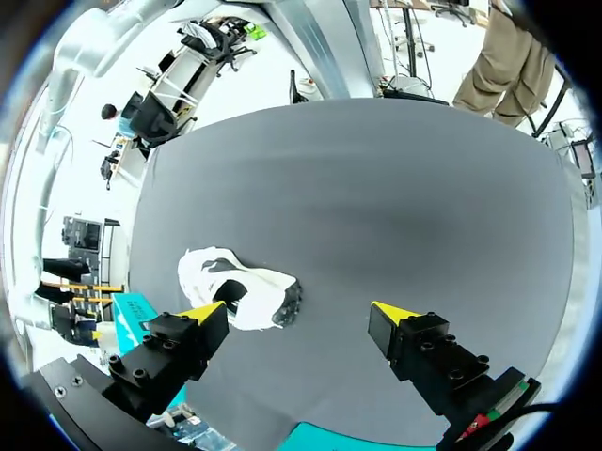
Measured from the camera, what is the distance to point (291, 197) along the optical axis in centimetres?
34.4

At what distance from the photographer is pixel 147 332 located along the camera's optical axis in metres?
0.398

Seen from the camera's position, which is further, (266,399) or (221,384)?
(221,384)

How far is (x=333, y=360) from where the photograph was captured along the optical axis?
0.871 ft

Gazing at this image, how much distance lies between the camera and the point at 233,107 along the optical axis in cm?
171.5

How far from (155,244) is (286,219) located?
1.727ft

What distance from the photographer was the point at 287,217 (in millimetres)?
342

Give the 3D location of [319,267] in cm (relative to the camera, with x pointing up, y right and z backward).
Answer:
(-5.7, 3.1, -30.3)

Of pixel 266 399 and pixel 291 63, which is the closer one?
pixel 266 399

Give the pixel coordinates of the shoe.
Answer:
(240, 292)

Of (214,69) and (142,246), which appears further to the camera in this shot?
(214,69)

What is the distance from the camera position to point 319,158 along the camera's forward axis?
33.3 cm

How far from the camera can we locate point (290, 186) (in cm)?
34.9

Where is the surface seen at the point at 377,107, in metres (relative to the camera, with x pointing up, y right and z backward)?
(0.229, 0.146, -0.298)

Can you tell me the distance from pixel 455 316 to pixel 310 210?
11.28 inches

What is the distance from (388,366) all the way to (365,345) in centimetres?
5.5

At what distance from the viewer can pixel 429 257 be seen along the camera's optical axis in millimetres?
235

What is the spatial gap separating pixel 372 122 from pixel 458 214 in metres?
0.212
